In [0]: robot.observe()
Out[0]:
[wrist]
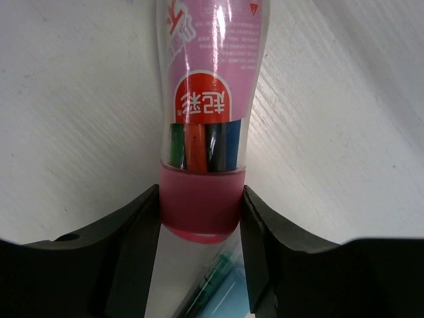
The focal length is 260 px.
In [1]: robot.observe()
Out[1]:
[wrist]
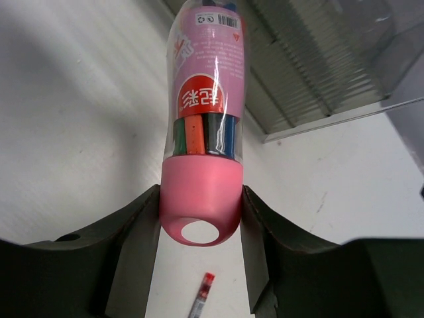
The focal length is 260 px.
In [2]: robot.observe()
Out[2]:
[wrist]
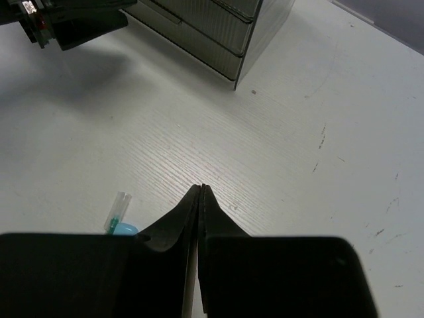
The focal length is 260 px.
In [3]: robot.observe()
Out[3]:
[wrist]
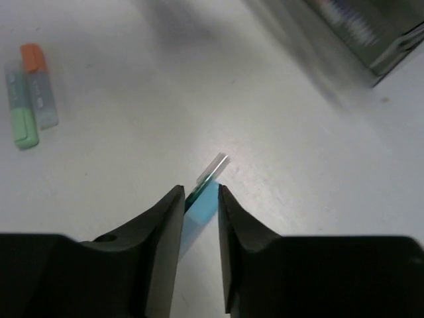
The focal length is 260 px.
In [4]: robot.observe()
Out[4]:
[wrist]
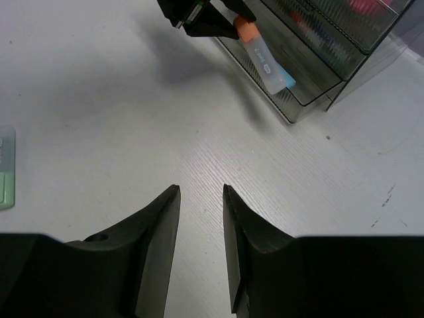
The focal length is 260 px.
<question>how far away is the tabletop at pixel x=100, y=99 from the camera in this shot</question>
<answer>It's 38.9cm away.</answer>
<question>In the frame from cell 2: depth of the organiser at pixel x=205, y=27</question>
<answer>It's about 28.0cm away.</answer>
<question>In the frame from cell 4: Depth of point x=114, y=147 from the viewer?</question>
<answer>Roughly 36.1cm.</answer>
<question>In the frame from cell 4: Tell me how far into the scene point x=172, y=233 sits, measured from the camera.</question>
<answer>Roughly 12.6cm.</answer>
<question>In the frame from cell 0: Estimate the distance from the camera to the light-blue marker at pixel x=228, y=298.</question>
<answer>15.4cm, roughly.</answer>
